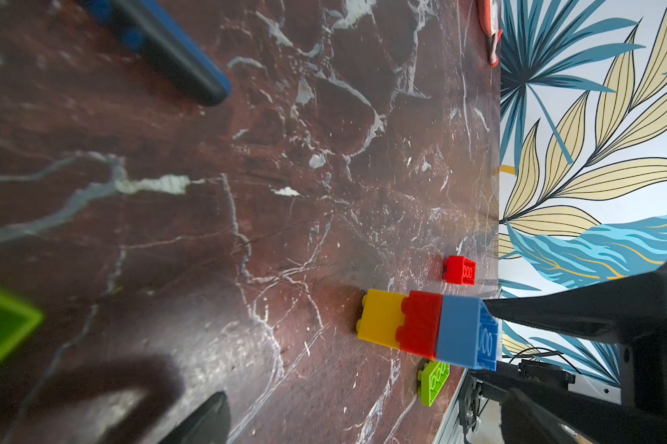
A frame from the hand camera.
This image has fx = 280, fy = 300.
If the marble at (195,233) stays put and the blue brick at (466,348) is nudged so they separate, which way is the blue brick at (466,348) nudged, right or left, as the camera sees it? right
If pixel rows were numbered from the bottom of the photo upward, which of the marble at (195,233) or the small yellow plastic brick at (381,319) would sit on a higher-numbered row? the marble
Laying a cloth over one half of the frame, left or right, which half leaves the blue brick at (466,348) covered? right
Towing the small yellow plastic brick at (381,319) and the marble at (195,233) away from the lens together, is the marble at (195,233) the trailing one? yes
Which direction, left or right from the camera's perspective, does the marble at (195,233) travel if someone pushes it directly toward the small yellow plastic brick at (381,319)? right
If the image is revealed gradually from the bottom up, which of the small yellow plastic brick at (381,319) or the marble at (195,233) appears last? the marble
